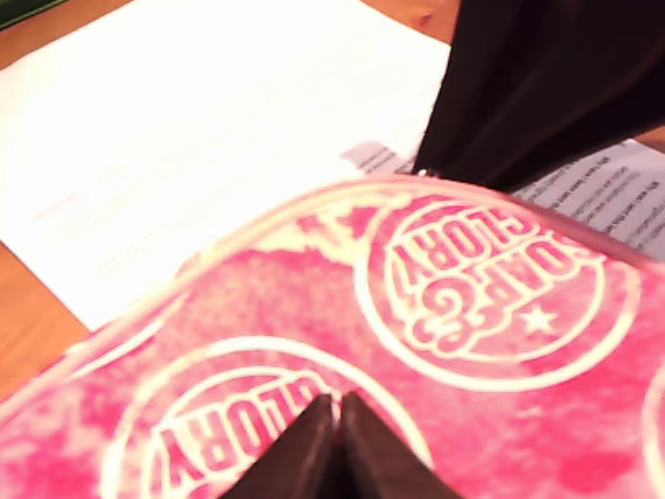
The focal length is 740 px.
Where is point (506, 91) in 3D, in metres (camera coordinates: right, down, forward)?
(0.042, -0.038, 0.181)

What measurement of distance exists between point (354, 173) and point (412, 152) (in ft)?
0.088

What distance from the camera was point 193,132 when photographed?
0.319 meters

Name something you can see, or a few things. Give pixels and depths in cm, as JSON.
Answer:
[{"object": "top panel", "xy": [497, 396], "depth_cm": 12.9}]

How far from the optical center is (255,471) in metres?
0.101

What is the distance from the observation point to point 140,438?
12.2cm

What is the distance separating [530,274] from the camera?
0.487ft

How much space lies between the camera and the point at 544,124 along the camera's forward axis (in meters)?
0.173

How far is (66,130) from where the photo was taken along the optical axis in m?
0.322

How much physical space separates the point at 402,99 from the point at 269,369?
0.720 ft

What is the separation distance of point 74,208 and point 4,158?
46 mm

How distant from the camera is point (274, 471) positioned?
0.101m

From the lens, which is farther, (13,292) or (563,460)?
(13,292)

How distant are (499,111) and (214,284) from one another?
0.082 m

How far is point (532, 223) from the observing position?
15.8cm

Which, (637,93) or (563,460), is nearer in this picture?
(563,460)

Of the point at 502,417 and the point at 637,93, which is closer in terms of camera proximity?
the point at 502,417

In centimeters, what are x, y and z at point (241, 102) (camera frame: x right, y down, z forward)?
(-4.1, -6.5, 33.2)
